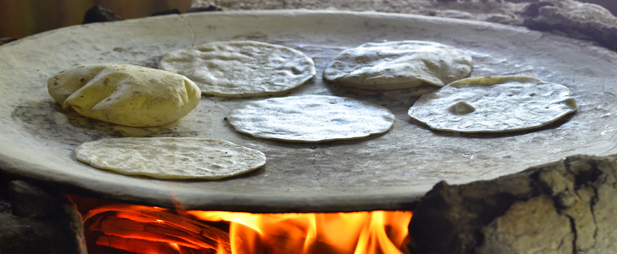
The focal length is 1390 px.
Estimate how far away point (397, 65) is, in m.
1.376
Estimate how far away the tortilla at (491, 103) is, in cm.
128.7
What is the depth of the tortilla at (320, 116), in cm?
127.4
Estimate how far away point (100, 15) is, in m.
1.554
